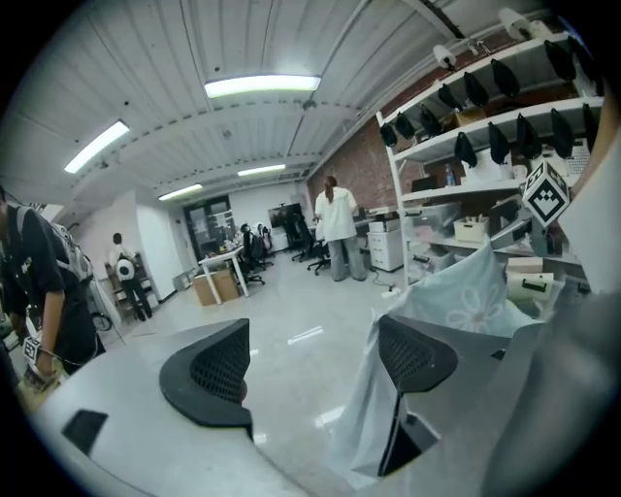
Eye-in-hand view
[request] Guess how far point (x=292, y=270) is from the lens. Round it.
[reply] Roughly 3.0 meters.
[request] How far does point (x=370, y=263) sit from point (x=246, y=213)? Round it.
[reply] Roughly 3.9 meters.
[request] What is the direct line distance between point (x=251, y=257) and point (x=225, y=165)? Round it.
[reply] Roughly 2.6 meters.
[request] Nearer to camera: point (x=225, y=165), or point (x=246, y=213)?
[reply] Point (x=225, y=165).
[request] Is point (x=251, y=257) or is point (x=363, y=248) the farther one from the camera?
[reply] Point (x=363, y=248).
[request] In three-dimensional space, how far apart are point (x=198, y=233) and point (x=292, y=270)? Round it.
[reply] Roughly 3.7 meters.
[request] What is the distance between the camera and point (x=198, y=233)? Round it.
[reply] Roughly 4.2 meters.
